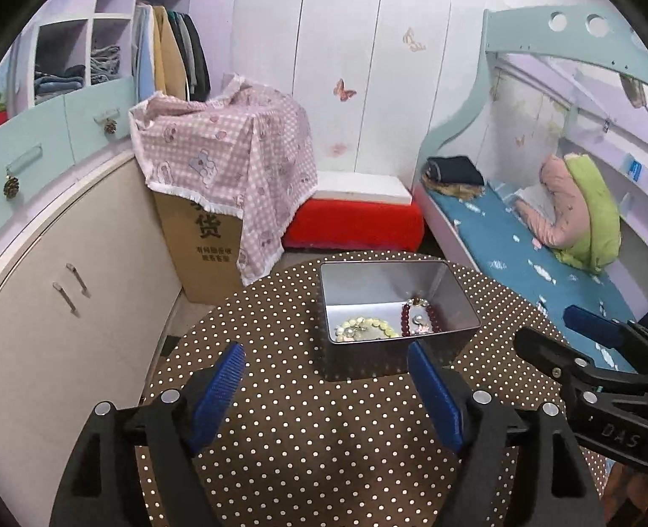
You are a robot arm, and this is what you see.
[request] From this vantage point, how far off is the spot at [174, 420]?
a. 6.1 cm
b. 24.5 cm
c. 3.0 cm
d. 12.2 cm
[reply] a
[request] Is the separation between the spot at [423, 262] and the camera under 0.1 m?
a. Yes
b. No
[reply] b
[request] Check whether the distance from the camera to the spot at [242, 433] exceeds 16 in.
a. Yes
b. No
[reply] b
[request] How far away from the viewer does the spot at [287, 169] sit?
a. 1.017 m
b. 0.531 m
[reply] a
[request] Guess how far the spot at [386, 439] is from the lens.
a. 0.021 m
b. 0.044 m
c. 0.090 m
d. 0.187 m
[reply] d
